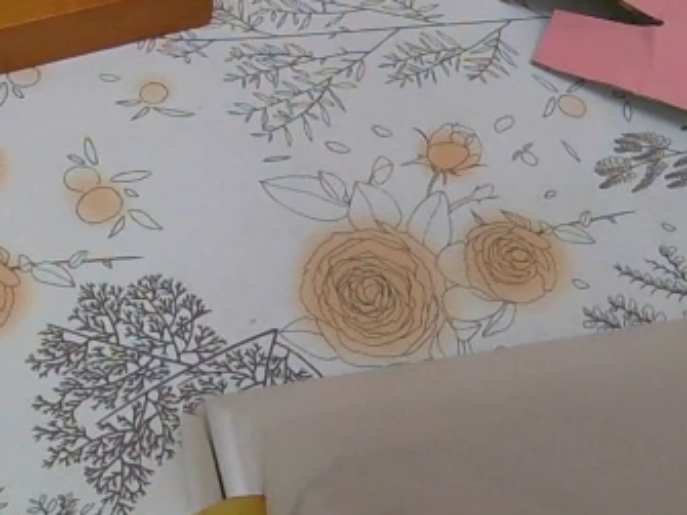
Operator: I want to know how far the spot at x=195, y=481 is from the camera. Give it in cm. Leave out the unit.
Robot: 18.3
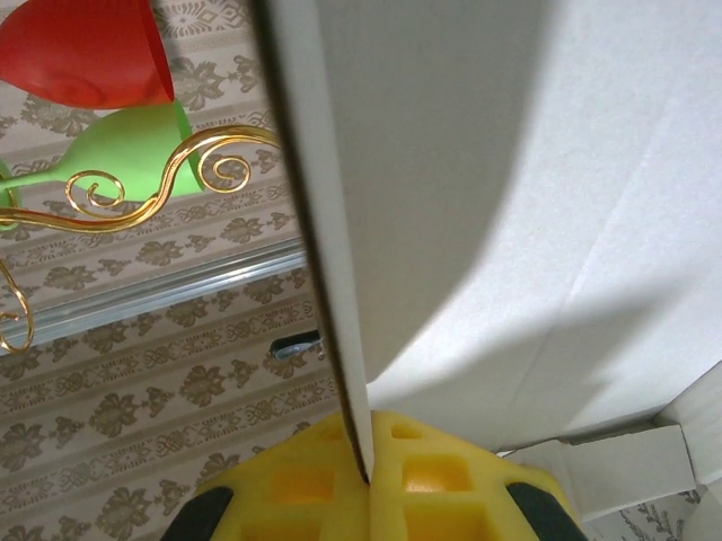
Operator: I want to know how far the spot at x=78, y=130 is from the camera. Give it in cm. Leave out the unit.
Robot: 48.1
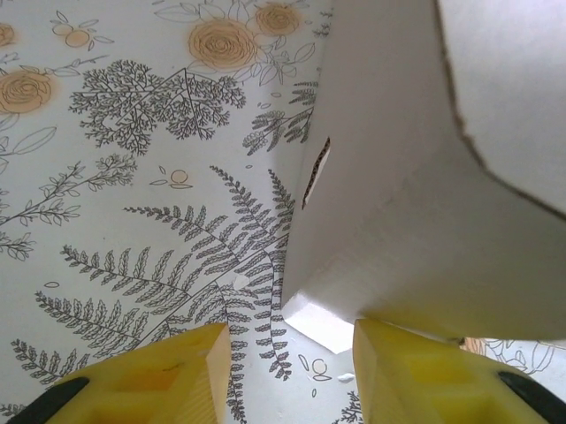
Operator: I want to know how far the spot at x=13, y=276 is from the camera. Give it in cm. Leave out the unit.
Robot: 13.5
